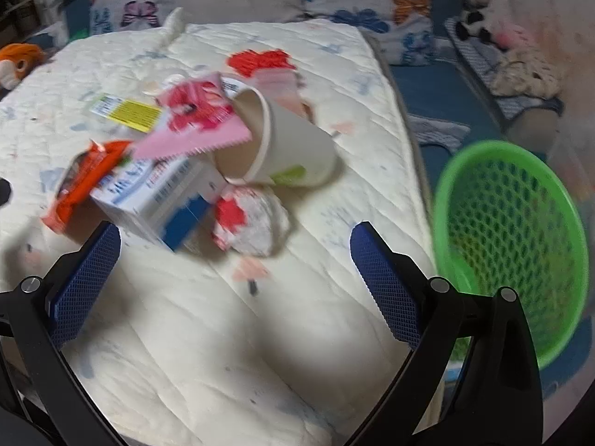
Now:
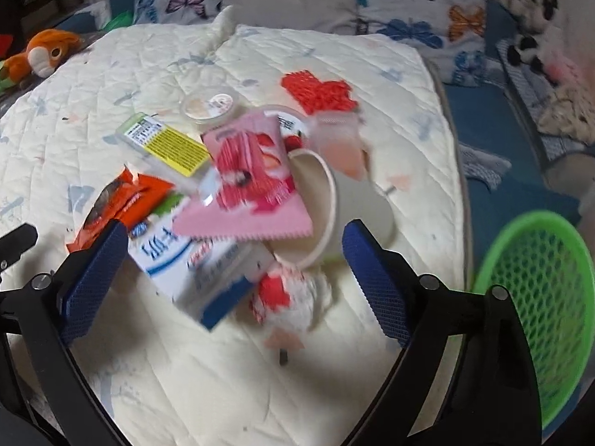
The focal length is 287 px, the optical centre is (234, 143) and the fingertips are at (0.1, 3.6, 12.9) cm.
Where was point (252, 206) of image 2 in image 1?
[198, 126]
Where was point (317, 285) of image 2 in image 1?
[271, 205]
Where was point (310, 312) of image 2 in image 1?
[268, 230]
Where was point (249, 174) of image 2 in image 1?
[195, 106]
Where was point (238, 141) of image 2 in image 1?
[185, 86]
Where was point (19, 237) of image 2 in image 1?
out of view
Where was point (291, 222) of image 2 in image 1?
[232, 133]
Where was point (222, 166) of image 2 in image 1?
[172, 103]
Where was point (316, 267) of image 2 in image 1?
[266, 187]
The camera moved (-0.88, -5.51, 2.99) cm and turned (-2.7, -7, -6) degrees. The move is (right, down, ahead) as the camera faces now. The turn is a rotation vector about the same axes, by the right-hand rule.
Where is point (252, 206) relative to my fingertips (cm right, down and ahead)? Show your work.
Match in image 1: (198, 126)
Lens distortion: small
Without the rotation = (198, 126) rotated by (2.7, 7, 6) degrees = (236, 111)
Disparity in y = 111 - 206 = -95 px
Pixels from centre = 111 - 143 = -32 px
Depth = (focal length · move down - pixels from centre · move ahead) / disparity = (287 · (-5.51) - (-32) · 2.99) / (-95) = (-1581.37 - (-95.68)) / (-95) = -1485.69 / (-95) = 15.6 cm
Right of the camera = (x - centre x) · depth / focal length = (252 - 234) · 15.6 / 287 = 1.0 cm
Down from the camera = (y - centre y) · depth / focal length = (206 - 143) · 15.6 / 287 = 3.4 cm
Offset = (right, down, depth) - fingertips = (1.0, 3.4, 15.6) - (0.1, 3.6, 12.9) = (0.9, -0.2, 2.7) cm
Would closing now pinch that exact spot? no
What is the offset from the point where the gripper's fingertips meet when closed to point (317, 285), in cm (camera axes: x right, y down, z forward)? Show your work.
Match in image 1: (271, 205)
Lens distortion: too large to triangulate
Estimated depth ≈ 16.5 cm
Right of the camera ≈ 5.4 cm
Down from the camera ≈ 9.3 cm
Offset = (right, down, depth) - fingertips = (5.4, 9.3, 16.5) - (0.1, 3.6, 12.9) = (5.3, 5.7, 3.6) cm
Would closing now pinch that exact spot? no
